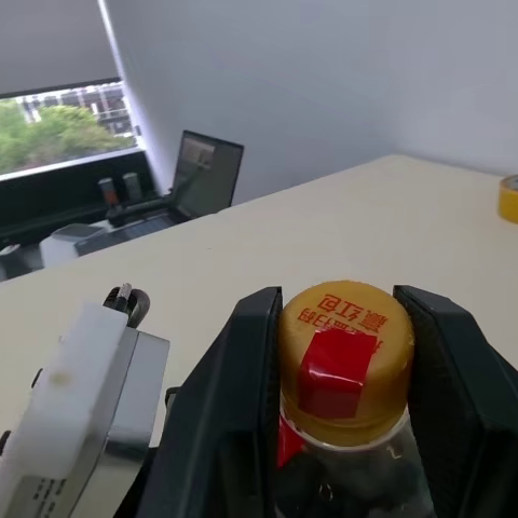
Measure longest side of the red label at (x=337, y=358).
17mm
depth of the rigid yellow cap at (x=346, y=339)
79mm
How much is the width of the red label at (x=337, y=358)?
11mm
